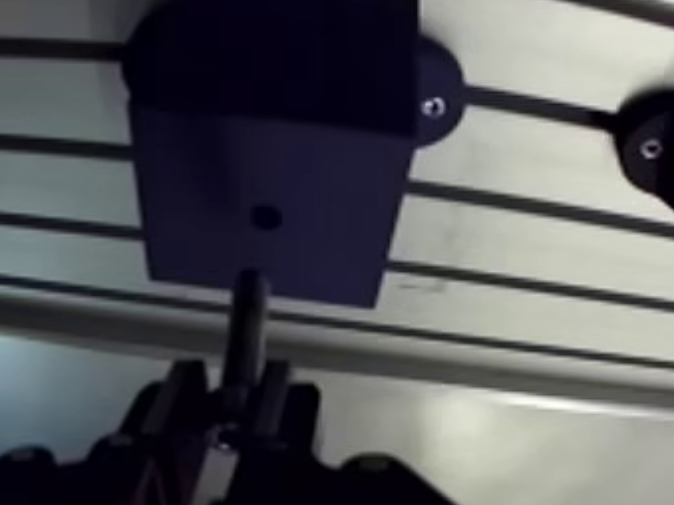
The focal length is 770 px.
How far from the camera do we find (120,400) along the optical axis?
43.2 centimetres

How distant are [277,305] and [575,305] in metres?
0.142

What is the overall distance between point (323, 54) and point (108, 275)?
0.650 ft

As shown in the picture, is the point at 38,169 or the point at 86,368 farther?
the point at 86,368

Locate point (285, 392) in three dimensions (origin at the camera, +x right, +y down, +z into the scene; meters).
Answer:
(-0.011, 0.030, 0.160)

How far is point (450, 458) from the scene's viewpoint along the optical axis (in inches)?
17.97

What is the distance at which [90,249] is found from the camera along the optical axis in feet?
1.134

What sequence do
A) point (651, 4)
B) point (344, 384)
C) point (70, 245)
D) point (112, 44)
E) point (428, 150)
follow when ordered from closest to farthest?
point (651, 4) → point (112, 44) → point (428, 150) → point (70, 245) → point (344, 384)

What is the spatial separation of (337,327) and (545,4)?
20.1 cm

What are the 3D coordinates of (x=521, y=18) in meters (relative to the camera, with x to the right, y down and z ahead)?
(0.059, -0.076, 0.234)

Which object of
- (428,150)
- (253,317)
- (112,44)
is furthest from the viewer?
(428,150)

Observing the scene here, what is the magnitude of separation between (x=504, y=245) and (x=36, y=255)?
0.723ft

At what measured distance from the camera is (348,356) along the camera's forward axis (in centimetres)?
39.3

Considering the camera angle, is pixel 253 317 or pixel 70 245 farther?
pixel 70 245

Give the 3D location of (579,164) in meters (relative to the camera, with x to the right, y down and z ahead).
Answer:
(0.092, -0.035, 0.279)

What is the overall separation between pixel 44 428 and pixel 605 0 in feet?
1.400

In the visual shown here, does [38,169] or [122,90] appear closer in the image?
[122,90]

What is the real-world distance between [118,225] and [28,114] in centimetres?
7.5

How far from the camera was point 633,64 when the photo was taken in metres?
0.241

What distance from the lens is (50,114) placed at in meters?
0.282

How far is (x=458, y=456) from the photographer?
456 mm

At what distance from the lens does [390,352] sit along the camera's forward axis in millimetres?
394

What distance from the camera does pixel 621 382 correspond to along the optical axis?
0.396 m
